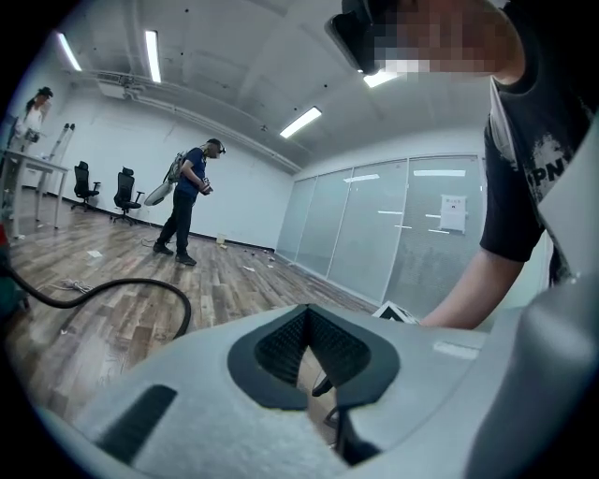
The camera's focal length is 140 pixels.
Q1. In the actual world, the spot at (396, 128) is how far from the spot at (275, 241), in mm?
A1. Just about 4100 millimetres.

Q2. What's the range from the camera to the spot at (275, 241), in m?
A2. About 4.345 metres from the camera.

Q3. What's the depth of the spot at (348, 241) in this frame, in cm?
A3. 244.7 centimetres, roughly.

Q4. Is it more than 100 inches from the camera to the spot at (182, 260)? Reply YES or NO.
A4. NO.

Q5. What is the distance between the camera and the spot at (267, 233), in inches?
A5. About 162.8 inches.

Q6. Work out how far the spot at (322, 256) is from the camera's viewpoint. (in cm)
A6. Approximately 286.8 centimetres.

